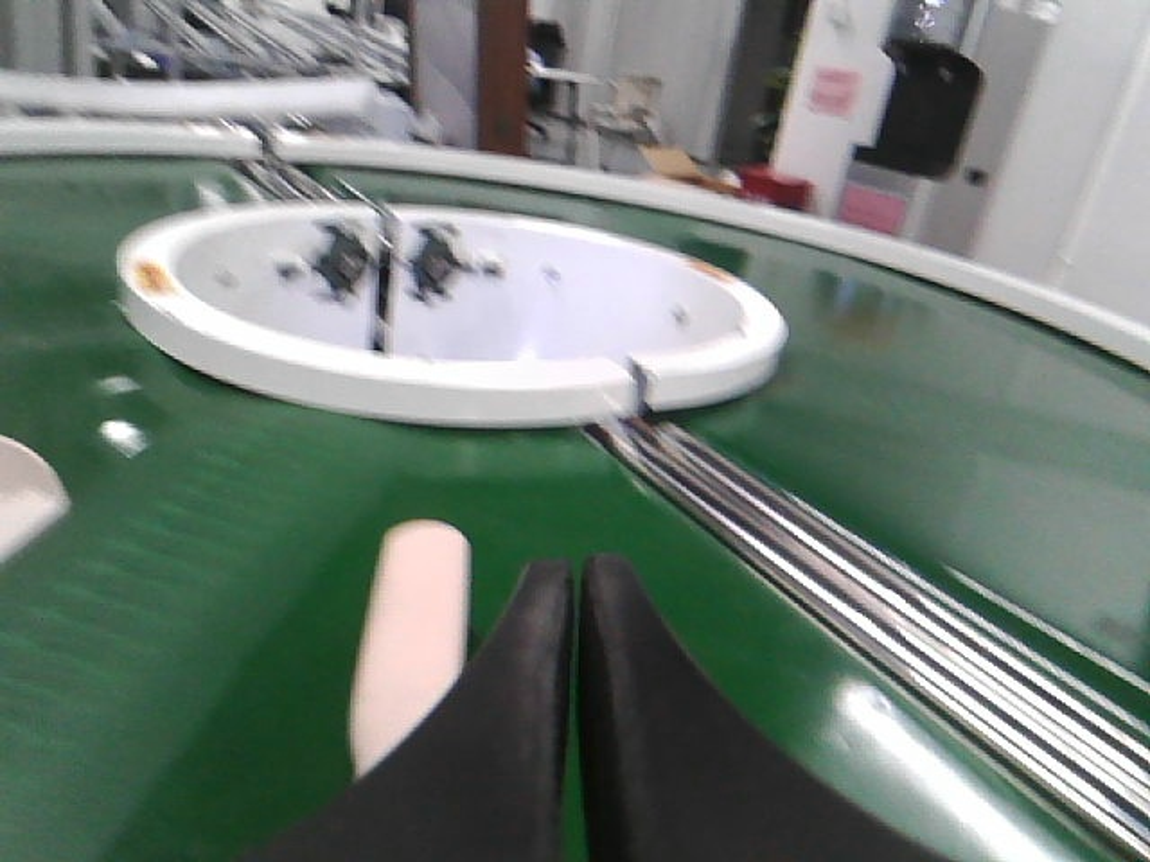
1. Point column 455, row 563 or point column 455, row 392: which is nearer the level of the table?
point column 455, row 392
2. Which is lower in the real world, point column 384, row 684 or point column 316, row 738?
point column 316, row 738
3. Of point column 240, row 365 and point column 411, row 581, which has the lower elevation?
point column 240, row 365
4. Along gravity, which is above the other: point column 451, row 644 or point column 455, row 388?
point column 451, row 644
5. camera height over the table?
about 28.6 centimeters
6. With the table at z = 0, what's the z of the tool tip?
about 21.2 centimeters
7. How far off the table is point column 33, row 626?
about 0.0 centimeters
